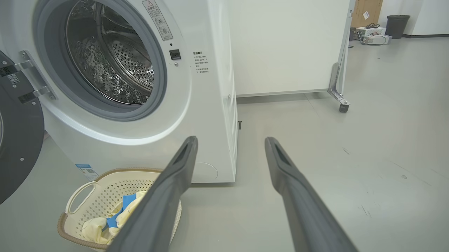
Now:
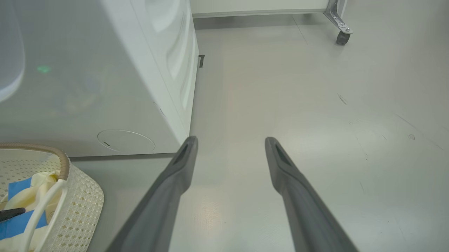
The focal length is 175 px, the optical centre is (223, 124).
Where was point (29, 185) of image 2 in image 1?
[135, 198]
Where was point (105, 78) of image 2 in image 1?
[209, 132]
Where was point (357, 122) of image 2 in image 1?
[359, 167]
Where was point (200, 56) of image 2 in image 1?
[239, 121]
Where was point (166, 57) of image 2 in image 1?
[230, 123]
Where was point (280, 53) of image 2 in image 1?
[296, 119]
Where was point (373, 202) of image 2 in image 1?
[375, 222]
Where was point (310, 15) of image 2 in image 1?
[318, 93]
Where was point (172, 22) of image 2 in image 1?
[232, 105]
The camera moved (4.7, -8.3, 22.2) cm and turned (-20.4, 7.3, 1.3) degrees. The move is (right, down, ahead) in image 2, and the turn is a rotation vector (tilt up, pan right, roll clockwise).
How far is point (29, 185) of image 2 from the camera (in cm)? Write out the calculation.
Match in image 1: (135, 198)
Lens distortion: too large to triangulate
Depth ≈ 33.6 cm
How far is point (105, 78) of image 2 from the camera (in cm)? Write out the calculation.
Match in image 1: (209, 132)
Lens distortion: small
Corrected for the turn = (209, 132) rotated by (20.4, -7.3, -1.3) degrees = (184, 68)
Parallax in x = 184 - 105 = 79 px
Pixels from centre = 184 - 223 = -39 px
Depth = (focal length * move right - pixels from centre * move ahead) / parallax = (175 * 4.7 - (-39) * 22.2) / 79 = (822.5 - (-865.8)) / 79 = 1688.3 / 79 = 21.4 cm
